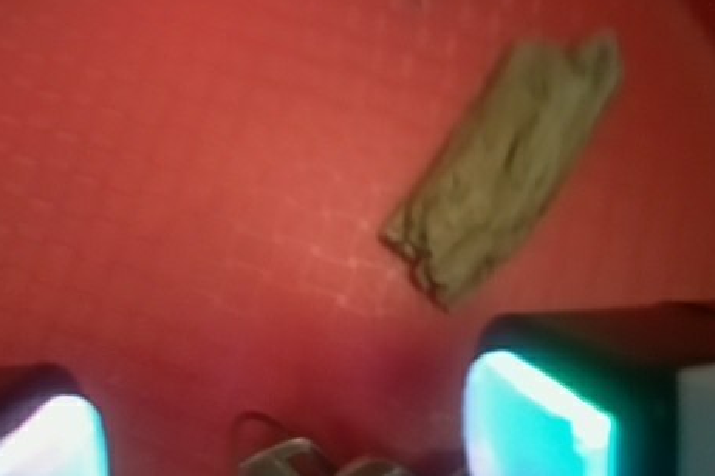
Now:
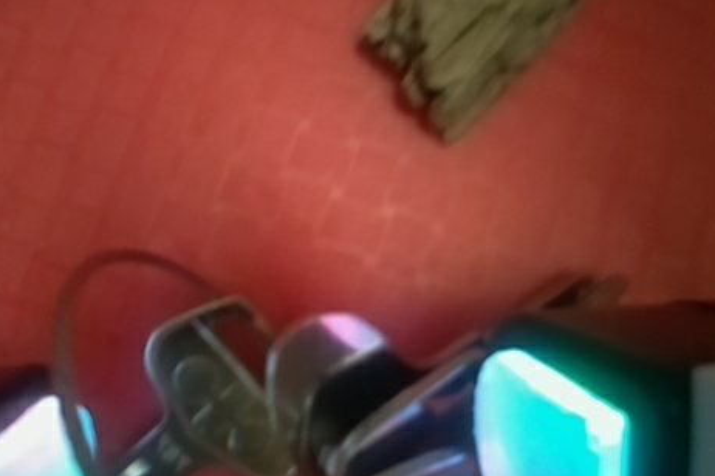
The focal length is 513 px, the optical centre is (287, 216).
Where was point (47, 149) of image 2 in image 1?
[148, 321]
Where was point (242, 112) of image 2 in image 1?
[295, 291]
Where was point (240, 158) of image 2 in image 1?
[295, 327]
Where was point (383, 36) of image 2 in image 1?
[398, 238]
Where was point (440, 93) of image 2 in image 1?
[442, 286]
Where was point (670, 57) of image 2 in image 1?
[624, 233]
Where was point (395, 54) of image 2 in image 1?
[409, 252]
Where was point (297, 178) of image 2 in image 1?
[339, 342]
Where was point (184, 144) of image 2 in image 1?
[253, 317]
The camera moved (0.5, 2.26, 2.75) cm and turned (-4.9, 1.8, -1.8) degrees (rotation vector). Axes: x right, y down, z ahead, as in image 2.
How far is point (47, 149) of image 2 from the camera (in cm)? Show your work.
Same point in image 1: (148, 321)
Lens distortion: small
Without the rotation = (148, 321) rotated by (4.9, -1.8, 1.8) degrees = (130, 272)
Parallax in y = 272 - 149 = 123 px
Pixels from centre = 272 - 216 = 56 px
Depth = (focal length * move down - pixels from centre * move ahead) / parallax = (513 * 2.26 - 56 * 2.75) / 123 = (1159.38 - 154) / 123 = 1005.38 / 123 = 8.2 cm
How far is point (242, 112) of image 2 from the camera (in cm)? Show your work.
Same point in image 1: (295, 291)
Lens distortion: small
Without the rotation = (295, 291) rotated by (4.9, -1.8, 1.8) degrees = (277, 247)
Parallax in y = 247 - 112 = 135 px
Pixels from centre = 247 - 216 = 31 px
Depth = (focal length * move down - pixels from centre * move ahead) / parallax = (513 * 2.26 - 31 * 2.75) / 135 = (1159.38 - 85.25) / 135 = 1074.13 / 135 = 8.0 cm
